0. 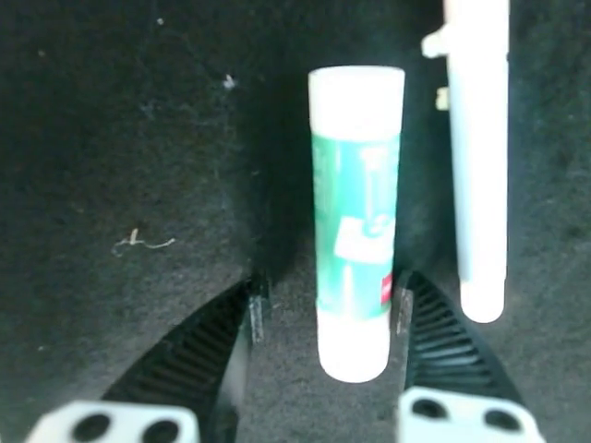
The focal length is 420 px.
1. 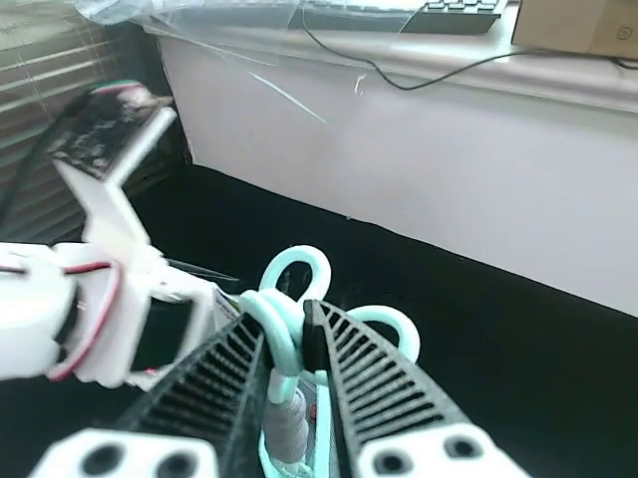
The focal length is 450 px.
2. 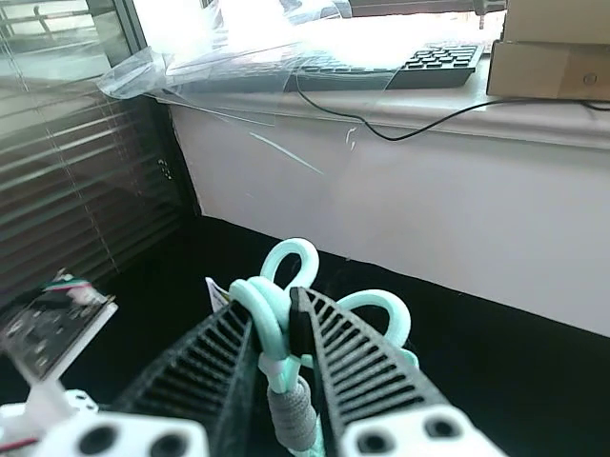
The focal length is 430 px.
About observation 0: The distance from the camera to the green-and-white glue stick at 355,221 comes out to 4.1 in.
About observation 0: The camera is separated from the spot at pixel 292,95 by 4.2 in.
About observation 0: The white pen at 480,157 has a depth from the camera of 4.2 in.
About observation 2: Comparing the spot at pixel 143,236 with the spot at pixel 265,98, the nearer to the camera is the spot at pixel 265,98.
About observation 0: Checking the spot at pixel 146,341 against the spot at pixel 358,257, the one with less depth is the spot at pixel 358,257.
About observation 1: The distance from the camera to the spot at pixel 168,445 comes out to 2.9 in.
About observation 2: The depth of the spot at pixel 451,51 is 19.9 in.
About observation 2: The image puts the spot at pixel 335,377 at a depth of 3.6 in.
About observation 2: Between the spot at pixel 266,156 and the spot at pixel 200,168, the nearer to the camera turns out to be the spot at pixel 266,156.
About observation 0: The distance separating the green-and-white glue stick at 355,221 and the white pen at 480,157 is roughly 1.4 in.
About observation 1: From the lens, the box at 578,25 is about 14.6 in away.
